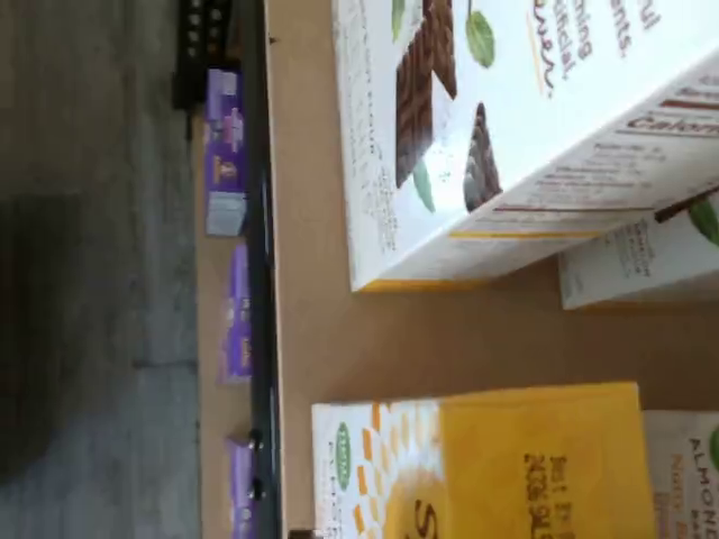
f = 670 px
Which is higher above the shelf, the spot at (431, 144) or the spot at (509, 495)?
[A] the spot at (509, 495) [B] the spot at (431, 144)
[A] the spot at (509, 495)
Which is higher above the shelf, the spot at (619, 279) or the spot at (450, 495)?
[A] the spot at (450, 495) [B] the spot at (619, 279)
[A] the spot at (450, 495)
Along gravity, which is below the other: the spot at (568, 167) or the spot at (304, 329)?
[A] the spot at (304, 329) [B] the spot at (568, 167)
[A] the spot at (304, 329)
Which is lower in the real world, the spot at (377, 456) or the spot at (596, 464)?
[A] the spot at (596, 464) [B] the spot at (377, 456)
[B] the spot at (377, 456)
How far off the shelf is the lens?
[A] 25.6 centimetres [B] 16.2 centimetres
[A] 25.6 centimetres
